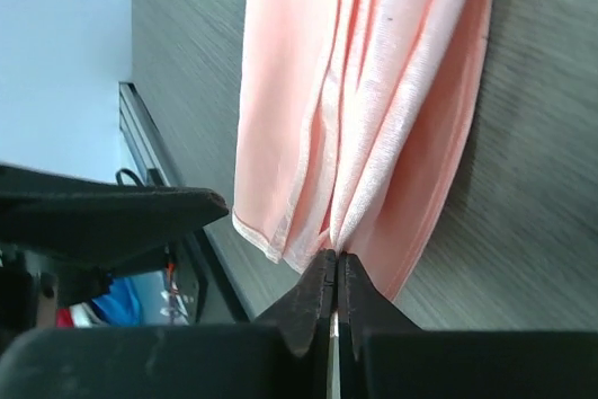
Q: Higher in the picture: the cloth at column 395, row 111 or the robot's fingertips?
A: In the picture, the cloth at column 395, row 111 appears higher than the robot's fingertips.
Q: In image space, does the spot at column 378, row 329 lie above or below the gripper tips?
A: In the picture, the spot at column 378, row 329 is below the gripper tips.
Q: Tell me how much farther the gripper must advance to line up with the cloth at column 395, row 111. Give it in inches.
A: 1.4 inches or so.
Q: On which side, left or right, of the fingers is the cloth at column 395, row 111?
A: It's right for the cloth at column 395, row 111.
